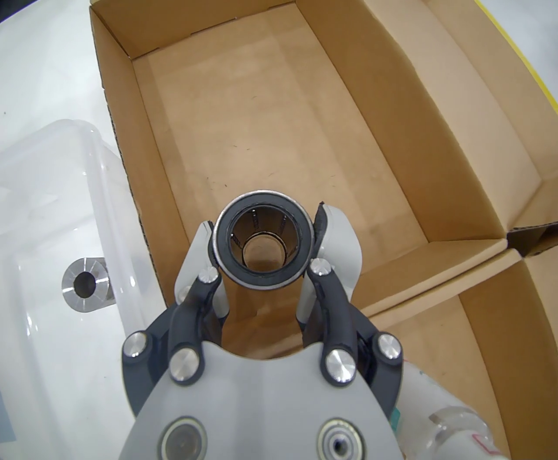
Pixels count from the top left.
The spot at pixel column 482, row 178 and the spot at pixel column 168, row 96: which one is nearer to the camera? The spot at pixel column 482, row 178 is in front.
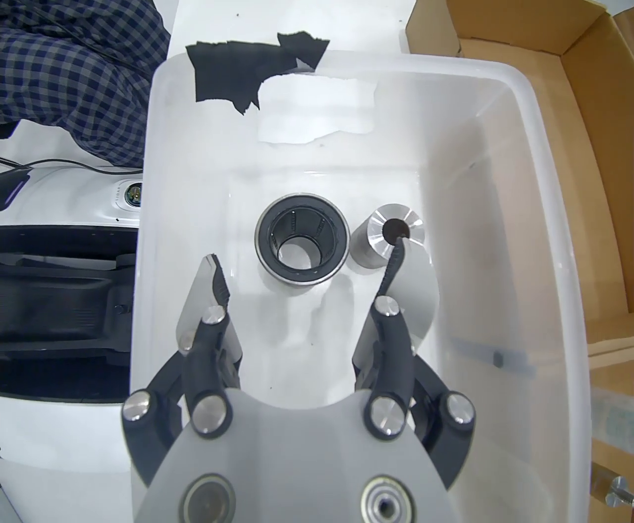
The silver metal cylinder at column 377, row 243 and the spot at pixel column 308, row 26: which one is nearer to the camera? The silver metal cylinder at column 377, row 243 is in front.
